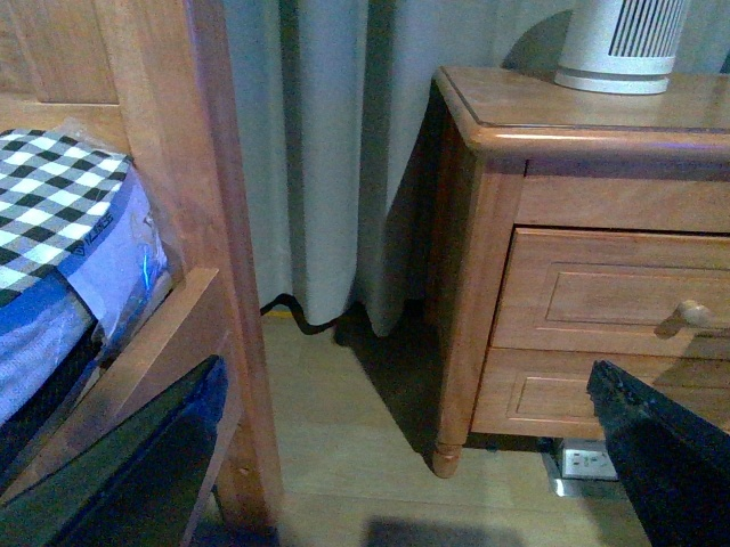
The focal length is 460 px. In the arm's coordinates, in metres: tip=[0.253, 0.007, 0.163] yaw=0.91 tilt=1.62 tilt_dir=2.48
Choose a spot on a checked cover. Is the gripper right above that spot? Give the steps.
Checked cover: pixel (51, 205)
Going straight down, the gripper lands: below the picture
Error right in the picture ≈ -0.184 m
Error up in the picture ≈ 0.163 m
Picture right, in the arm's axes = (cos(yaw), sin(yaw)) = (cos(0.91), sin(0.91)) = (0.614, 0.790)
Picture up, in the arm's axes = (-sin(yaw), cos(yaw)) = (-0.790, 0.614)
Move = error right · picture right + error up · picture up = -0.184 · (0.614, 0.790) + 0.163 · (-0.790, 0.614) = (-0.242, -0.045) m
Goal = tip + move = (0.253, 0.007) + (-0.242, -0.045) = (0.011, -0.038) m
Distance to move = √((-0.242)² + (-0.045)²) = 0.246 m
Lined up (within 0.02 m)? 0.246 ≥ 0.02, so no
